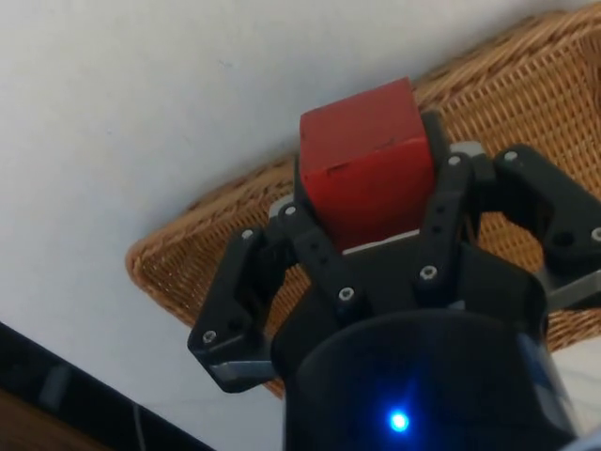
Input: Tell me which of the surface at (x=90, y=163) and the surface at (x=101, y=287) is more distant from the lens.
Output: The farther one is the surface at (x=101, y=287).
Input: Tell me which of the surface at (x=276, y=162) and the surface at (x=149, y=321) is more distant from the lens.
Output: The farther one is the surface at (x=149, y=321).
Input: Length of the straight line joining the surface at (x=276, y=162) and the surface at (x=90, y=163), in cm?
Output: Roughly 14.9 centimeters.
